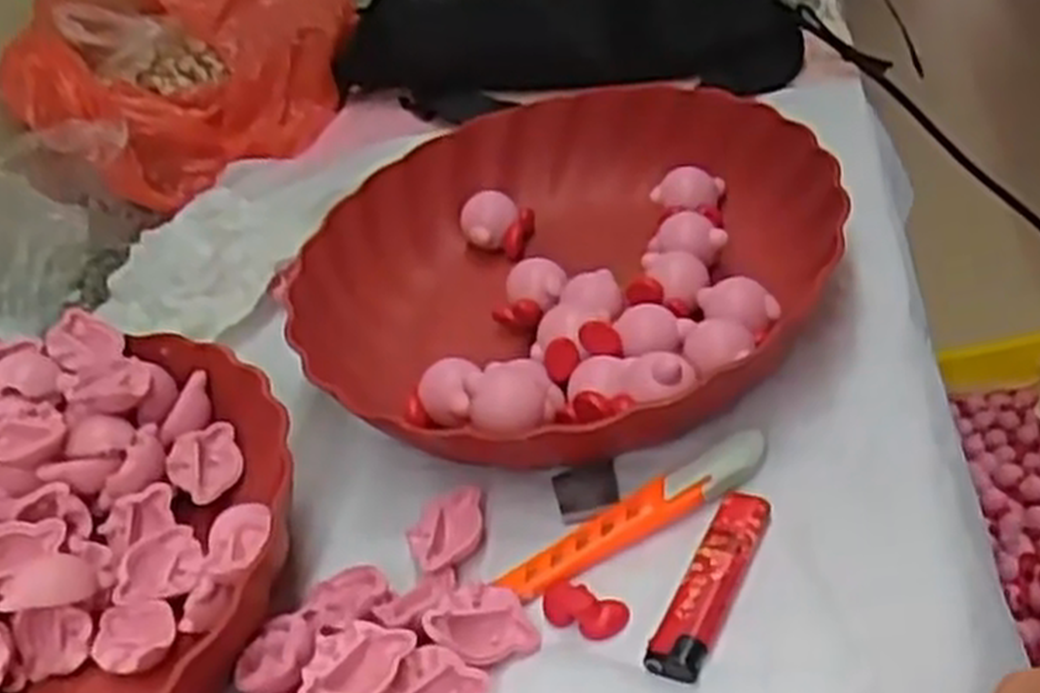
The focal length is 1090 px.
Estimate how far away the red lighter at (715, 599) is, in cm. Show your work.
Endpoints: (755, 495), (664, 678)
Actual size ~ 7.1 cm
Size in pixels = sqrt((755 - 664)**2 + (678 - 495)**2) = 204 px
Distance from the camera = focal length * actual size / size in pixels = 1090 * 7.1 / 204 = 37.9 cm
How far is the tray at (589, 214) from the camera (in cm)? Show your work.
Endpoints: (294, 352), (851, 200)
Actual size ~ 26.1 cm
Size in pixels = sqrt((851 - 294)**2 + (352 - 200)**2) = 577 px
Distance from the camera = focal length * actual size / size in pixels = 1090 * 26.1 / 577 = 49.3 cm
